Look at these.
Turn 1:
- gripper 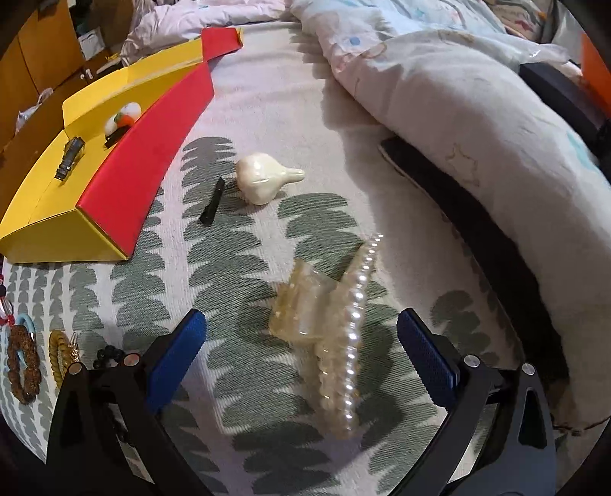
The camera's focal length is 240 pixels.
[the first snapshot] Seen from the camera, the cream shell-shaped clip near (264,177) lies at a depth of 13.3 cm.
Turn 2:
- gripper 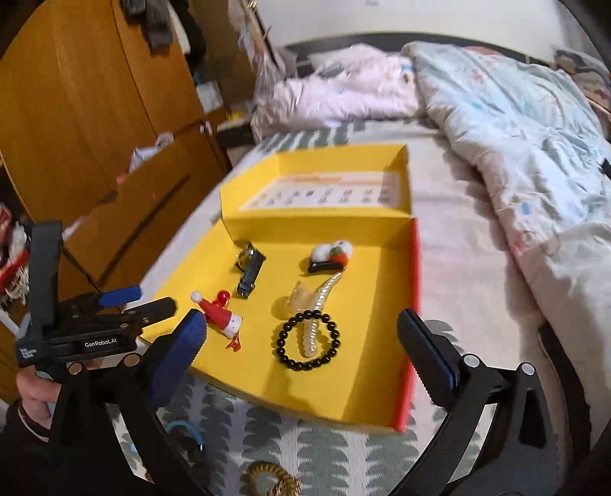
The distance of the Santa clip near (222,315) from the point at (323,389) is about 14.3 cm.
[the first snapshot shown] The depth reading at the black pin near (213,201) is 14.9 cm.
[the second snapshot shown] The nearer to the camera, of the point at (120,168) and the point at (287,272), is the point at (287,272).
